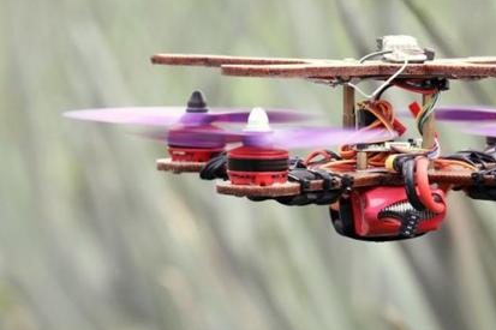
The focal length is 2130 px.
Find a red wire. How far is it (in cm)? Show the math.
Pixel: (425, 186)
Edge pixels: (417, 157), (434, 211)
Size in pixels = sqrt((434 - 417)^2 + (211 - 157)^2) = 57 px
Actual size: about 2.4 cm
Depth = focal length * actual size / size in pixels = 2130 * 2.4 / 57 = 89.7 cm
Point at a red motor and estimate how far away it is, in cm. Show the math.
Pixel: (257, 166)
Edge pixels: (227, 166), (288, 166)
Size in pixels = 288 - 227 = 61 px
Actual size: about 2.5 cm
Depth = focal length * actual size / size in pixels = 2130 * 2.5 / 61 = 87.3 cm
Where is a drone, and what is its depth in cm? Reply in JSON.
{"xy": [376, 145], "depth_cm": 95.5}
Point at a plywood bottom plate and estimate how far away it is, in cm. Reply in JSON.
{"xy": [432, 174], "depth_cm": 94.1}
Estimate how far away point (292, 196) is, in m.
0.892
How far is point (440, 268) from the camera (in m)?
1.027
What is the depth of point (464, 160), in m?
0.973
